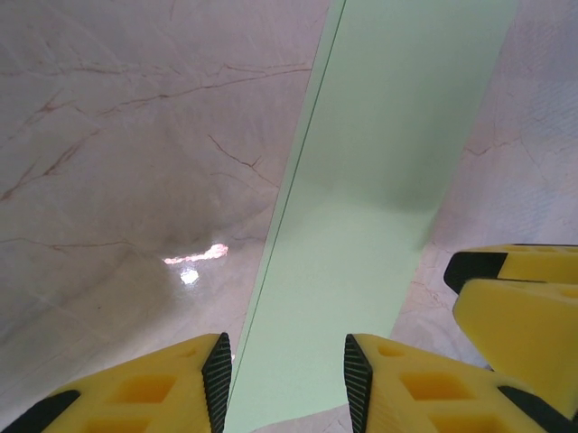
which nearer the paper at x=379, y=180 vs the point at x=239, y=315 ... The point at x=239, y=315
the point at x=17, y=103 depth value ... 64 millimeters
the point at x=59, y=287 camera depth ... 80 millimeters
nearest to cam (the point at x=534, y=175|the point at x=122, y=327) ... The point at x=122, y=327
